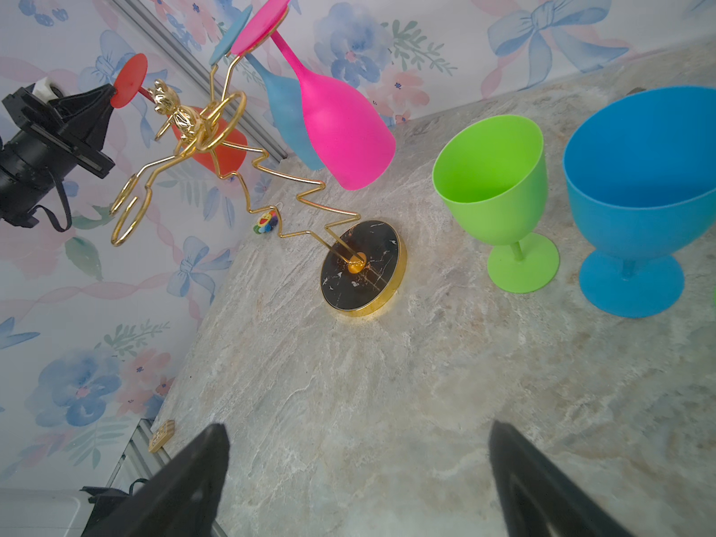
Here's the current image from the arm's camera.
Which side of the blue cup at [660, 155] would I tap, left or right as seen in the image, to move it closer to the green cup at [490, 177]?
right
Would pushing the green cup at [490, 177] to the left, as seen from the camera, move it toward the blue cup at [660, 155]?
no
